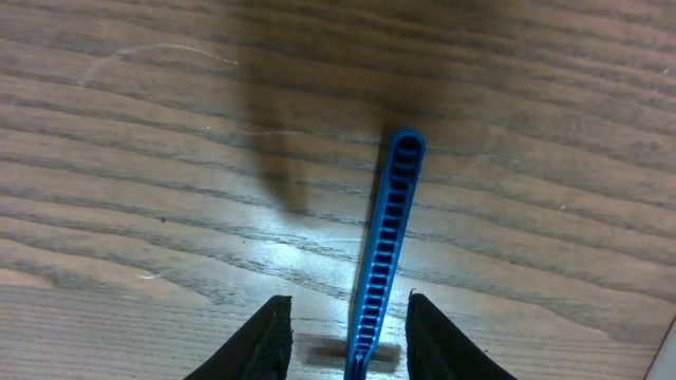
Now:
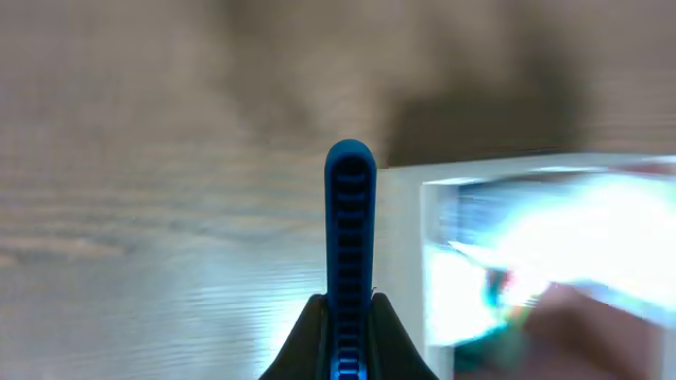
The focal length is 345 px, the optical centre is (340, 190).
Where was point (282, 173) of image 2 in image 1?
[517, 219]
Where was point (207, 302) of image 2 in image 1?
out of view
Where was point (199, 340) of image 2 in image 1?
out of view
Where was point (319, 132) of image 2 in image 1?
[624, 149]
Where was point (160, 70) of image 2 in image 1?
out of view
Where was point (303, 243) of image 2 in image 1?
[510, 340]
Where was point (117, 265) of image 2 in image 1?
[198, 317]
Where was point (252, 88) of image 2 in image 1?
[518, 29]
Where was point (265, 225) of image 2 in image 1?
[455, 302]
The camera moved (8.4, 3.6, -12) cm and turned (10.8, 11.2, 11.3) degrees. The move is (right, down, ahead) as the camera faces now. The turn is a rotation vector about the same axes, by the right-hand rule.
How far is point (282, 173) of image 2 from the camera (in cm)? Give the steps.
Match in image 1: (517, 219)
Lens distortion: small
Corrected for the turn = (517, 219) rotated by (-10.8, -11.2, -11.3) degrees = (450, 254)
Disparity in x = 450 - 282 = 168 px
Pixels from centre = 450 - 340 = 110 px
Depth = (focal length × move right - pixels from centre × move ahead) / disparity = (345 × 8.4 - 110 × (-12)) / 168 = (2898 - (-1320)) / 168 = 4218 / 168 = 25.1 cm
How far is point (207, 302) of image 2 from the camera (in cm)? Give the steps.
Match in image 1: out of view, so can't triangulate
Depth by eye ≈ 24.8 cm
